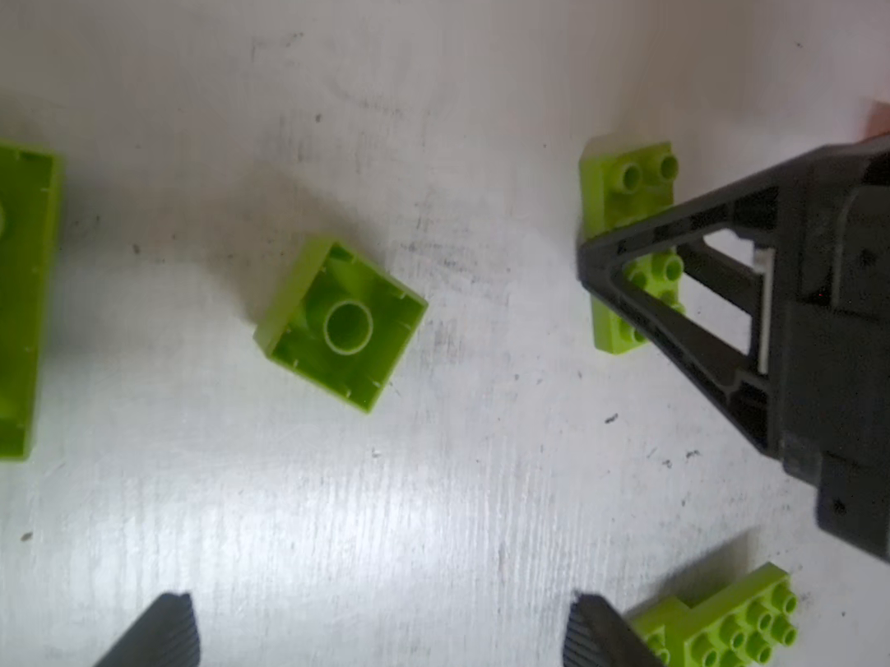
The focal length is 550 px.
The side-to-side move that centers the gripper on the upturned small lime-green square brick at (341, 322) is 1.0 cm to the left.
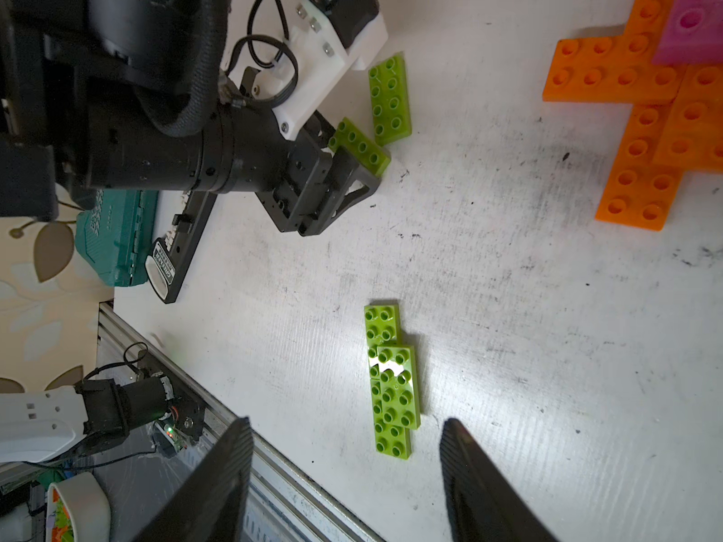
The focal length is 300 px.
The side-to-side move that centers the gripper on the orange-and-pink bricks at (695, 122) is 17.9 cm to the right.
